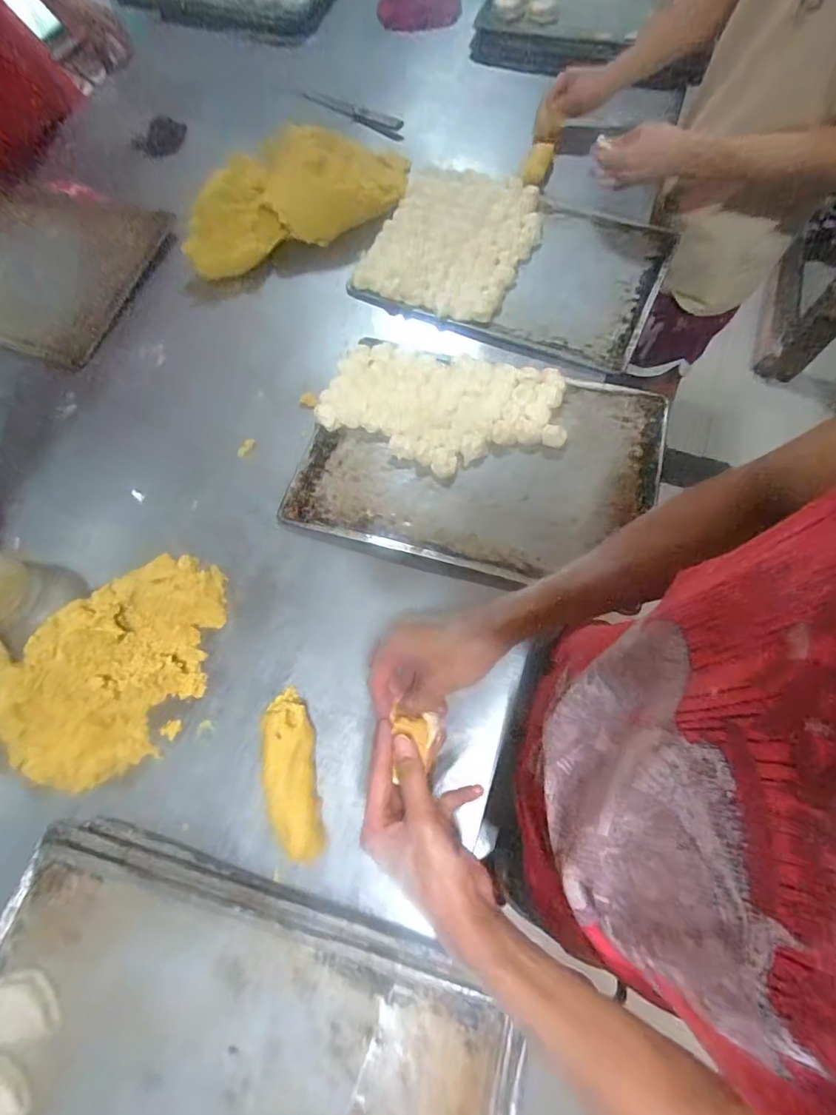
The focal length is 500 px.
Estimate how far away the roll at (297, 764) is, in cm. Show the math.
Opposite edges: (284, 689), (302, 863)
Real span ≈ 17.6 cm
Apparent span = √((302 − 284)² + (863 − 689)²) = 175 px
Depth = focal length × real span ÷ apparent span = 500 × 17.6 ÷ 175 = 50.3 cm
